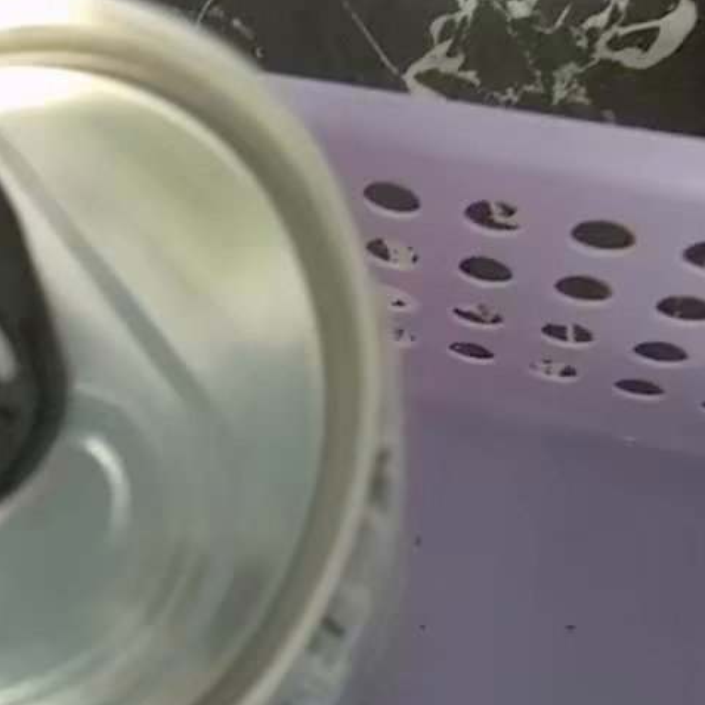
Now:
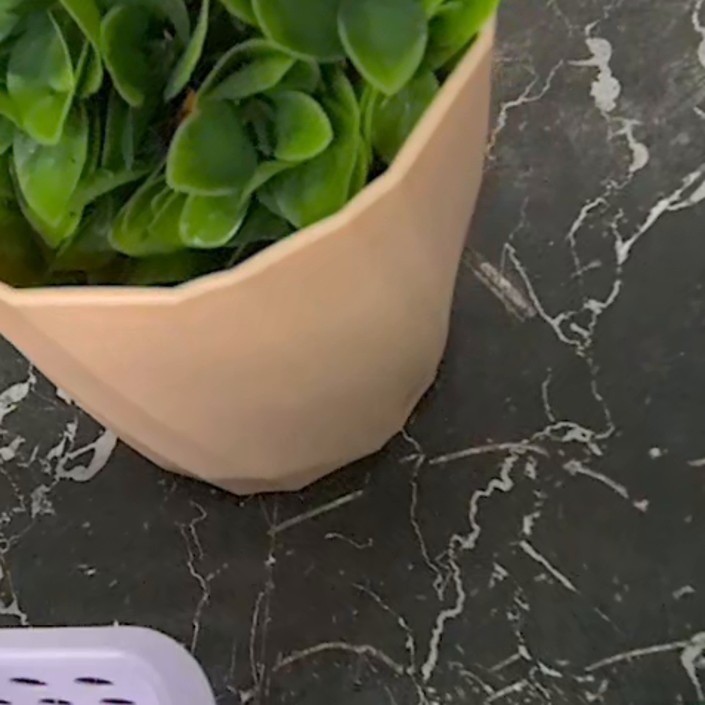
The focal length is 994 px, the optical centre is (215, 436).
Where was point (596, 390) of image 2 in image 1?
out of view
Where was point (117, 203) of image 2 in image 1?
out of view
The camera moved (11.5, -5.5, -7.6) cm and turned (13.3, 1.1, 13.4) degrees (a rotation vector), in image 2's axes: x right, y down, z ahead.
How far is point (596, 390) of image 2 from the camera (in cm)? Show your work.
In image 1: out of view, so can't triangulate
Estimated depth ≈ 27.7 cm
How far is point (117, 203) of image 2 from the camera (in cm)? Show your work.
In image 1: out of view, so can't triangulate
Estimated depth ≈ 19.9 cm
